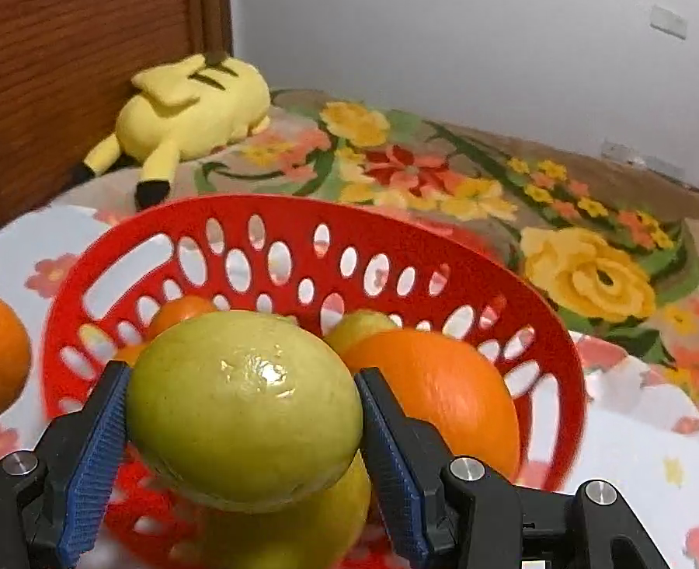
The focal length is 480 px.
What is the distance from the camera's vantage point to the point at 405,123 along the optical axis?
127.3 cm

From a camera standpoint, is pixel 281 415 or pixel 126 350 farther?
pixel 126 350

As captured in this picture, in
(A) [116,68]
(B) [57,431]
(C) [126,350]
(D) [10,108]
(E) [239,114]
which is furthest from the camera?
(E) [239,114]

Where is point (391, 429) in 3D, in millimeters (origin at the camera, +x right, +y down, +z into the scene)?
(9, 30, 97)

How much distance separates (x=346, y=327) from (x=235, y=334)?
0.552 ft

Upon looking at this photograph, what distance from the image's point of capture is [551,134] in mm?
1864

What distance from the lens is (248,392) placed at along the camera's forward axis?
0.307 ft

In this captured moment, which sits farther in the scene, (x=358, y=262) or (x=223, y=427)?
(x=358, y=262)

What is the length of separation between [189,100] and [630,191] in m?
1.130

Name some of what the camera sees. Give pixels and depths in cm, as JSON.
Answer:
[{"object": "green-yellow citrus fruit", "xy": [248, 410], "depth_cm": 9.2}]

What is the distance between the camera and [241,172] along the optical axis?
3.198ft

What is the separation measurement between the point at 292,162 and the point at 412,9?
1.158 metres

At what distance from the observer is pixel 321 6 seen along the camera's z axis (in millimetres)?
1844

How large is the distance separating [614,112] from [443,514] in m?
2.092

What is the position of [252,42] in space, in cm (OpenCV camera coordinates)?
(-42.6, -116.4, 206.0)

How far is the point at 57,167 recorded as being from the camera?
0.816m

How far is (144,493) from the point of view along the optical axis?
0.177 meters

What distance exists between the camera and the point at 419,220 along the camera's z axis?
0.962 metres
